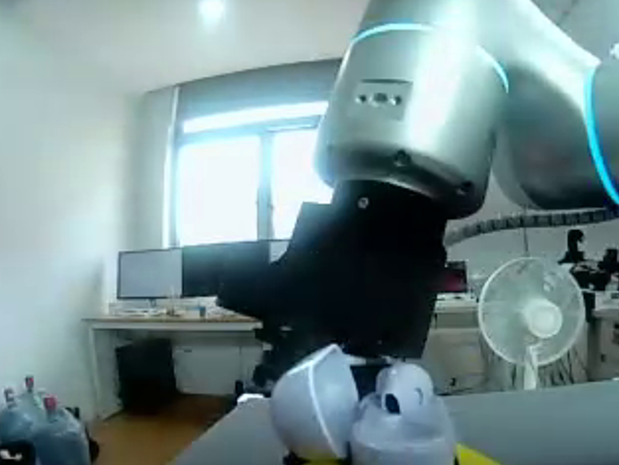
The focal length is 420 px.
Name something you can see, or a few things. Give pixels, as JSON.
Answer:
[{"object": "open earbud case", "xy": [398, 432]}]

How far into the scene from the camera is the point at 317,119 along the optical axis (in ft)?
10.082

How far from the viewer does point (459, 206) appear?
192mm

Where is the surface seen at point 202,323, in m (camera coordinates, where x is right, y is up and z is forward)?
(-0.596, -0.474, 2.193)

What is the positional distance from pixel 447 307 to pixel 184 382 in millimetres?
2095

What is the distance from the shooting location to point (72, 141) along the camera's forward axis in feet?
8.386

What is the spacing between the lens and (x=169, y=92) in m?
3.334

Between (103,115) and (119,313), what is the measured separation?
147.8 cm

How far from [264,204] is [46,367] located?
193.1 cm

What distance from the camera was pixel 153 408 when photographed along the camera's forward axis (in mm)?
2768

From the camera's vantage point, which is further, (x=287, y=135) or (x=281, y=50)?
(x=287, y=135)

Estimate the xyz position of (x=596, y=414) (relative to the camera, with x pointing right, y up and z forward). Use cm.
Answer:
(37.6, -23.8, 41.8)

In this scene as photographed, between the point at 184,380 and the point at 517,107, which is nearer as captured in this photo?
the point at 517,107

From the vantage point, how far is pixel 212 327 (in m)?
2.170

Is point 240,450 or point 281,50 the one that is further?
point 281,50

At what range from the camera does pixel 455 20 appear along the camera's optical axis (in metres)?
0.190

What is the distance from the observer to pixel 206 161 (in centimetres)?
331.1

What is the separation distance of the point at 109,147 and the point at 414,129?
129.08 inches
